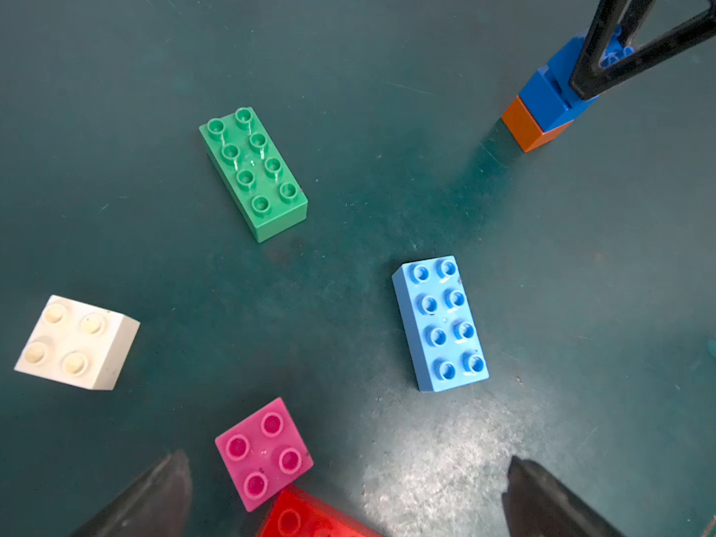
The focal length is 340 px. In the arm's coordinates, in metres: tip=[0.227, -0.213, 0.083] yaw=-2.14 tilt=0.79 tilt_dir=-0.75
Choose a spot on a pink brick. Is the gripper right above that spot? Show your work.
Pink brick: at (261, 447)
Spot straight below the gripper: (324, 449)
Error right in the image ~ -0.029 m
Error up in the image ~ 0.004 m
Image right, in the arm's axes = (cos(yaw), sin(yaw)) = (cos(-2.14), sin(-2.14)) = (-0.539, -0.842)
Image up, in the arm's axes = (-sin(yaw), cos(yaw)) = (0.842, -0.539)
Move = error right * image right + error up * image up = -0.029 * (-0.539, -0.842) + 0.004 * (0.842, -0.539) = (0.019, 0.022) m
Goal = tip + move = (0.227, -0.213) + (0.019, 0.022) = (0.246, -0.191) m
Length of the move = sqrt(0.019**2 + 0.022**2) = 0.029 m
Lined up (within 0.02 m)? 0.029 >= 0.02, so no
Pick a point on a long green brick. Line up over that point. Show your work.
Long green brick: at (248, 160)
Spot straight below the gripper: (324, 449)
Error right in the image ~ -0.045 m
Error up in the image ~ 0.136 m
Image right, in the arm's axes = (cos(yaw), sin(yaw)) = (cos(-2.14), sin(-2.14)) = (-0.539, -0.842)
Image up, in the arm's axes = (-sin(yaw), cos(yaw)) = (0.842, -0.539)
Move = error right * image right + error up * image up = -0.045 * (-0.539, -0.842) + 0.136 * (0.842, -0.539) = (0.139, -0.035) m
Goal = tip + move = (0.227, -0.213) + (0.139, -0.035) = (0.366, -0.248) m
Length of the move = sqrt(0.139**2 + (-0.035)**2) = 0.143 m
Lined up before moving (within 0.02 m)? 0.143 >= 0.02, so no
